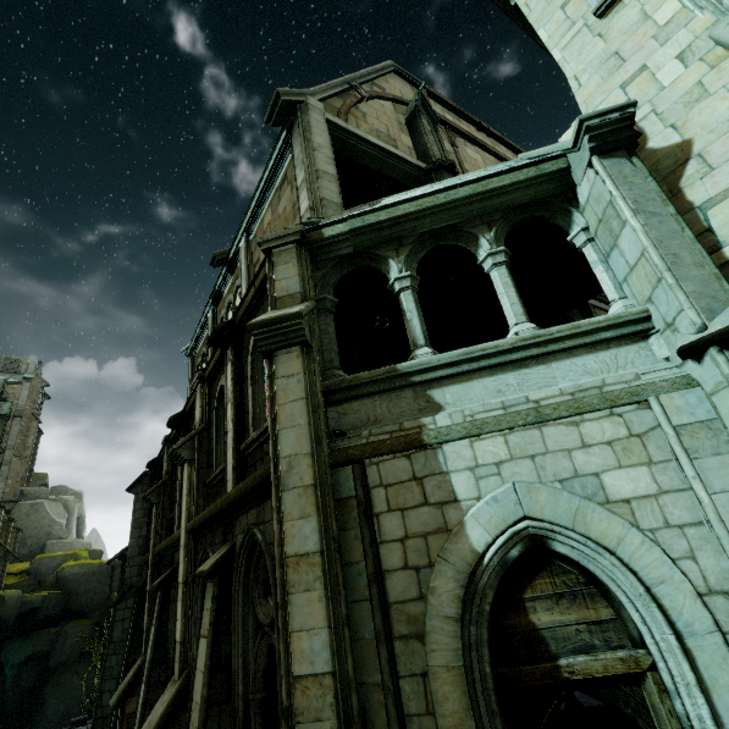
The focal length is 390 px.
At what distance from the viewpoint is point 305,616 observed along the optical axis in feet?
12.4

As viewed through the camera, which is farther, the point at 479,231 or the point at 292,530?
the point at 479,231

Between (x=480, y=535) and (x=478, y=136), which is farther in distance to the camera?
(x=478, y=136)

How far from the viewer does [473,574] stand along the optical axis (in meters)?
3.92

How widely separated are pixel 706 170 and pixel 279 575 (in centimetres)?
683

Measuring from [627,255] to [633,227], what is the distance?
0.36 metres

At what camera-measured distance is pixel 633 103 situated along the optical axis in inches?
193

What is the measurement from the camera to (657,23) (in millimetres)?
5605

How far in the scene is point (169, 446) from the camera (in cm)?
1338

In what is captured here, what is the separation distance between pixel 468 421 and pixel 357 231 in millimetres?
3404

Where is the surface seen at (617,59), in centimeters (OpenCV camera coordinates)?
(391, -473, 604)

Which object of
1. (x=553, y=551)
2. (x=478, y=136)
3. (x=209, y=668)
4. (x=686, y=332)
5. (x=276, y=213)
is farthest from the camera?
(x=478, y=136)

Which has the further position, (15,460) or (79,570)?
(15,460)

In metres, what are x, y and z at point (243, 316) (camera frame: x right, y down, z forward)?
(-2.36, -0.93, 7.60)

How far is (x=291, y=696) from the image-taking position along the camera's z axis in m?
3.64

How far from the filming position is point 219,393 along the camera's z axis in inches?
351

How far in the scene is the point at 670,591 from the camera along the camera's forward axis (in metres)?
3.52

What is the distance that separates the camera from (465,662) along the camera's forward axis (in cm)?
358

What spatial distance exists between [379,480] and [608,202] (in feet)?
14.7

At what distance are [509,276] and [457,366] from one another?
169 centimetres

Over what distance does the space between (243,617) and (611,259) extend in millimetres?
7001

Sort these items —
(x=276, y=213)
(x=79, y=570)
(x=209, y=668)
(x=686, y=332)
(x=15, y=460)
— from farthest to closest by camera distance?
(x=15, y=460)
(x=79, y=570)
(x=276, y=213)
(x=209, y=668)
(x=686, y=332)

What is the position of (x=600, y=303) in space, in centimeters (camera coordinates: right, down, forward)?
(815, -212, 1355)
